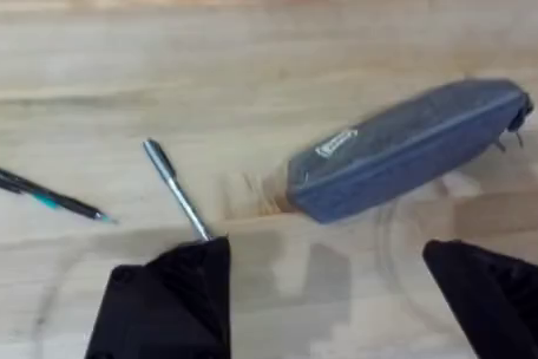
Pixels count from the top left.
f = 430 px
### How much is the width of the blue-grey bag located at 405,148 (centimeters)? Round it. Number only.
8

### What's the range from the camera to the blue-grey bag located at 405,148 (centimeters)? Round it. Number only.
34

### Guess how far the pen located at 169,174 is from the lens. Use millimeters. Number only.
412

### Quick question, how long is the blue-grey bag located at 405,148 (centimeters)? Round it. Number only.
22

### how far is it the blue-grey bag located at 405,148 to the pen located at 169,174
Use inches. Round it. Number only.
8

